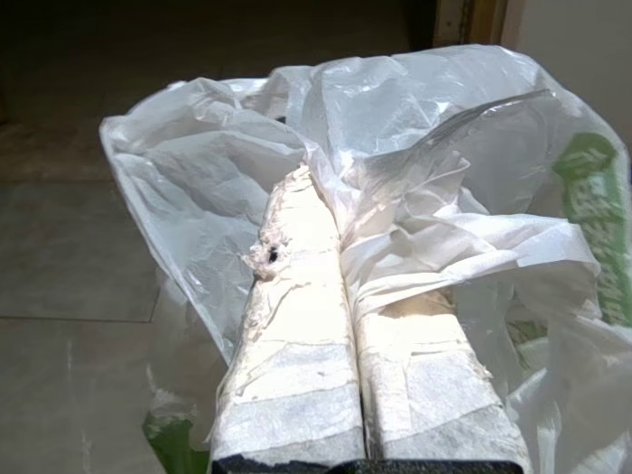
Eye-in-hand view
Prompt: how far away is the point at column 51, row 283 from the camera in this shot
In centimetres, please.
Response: About 106.2 cm from the camera.

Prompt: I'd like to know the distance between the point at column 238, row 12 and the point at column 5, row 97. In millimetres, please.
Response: Looks like 740 mm.

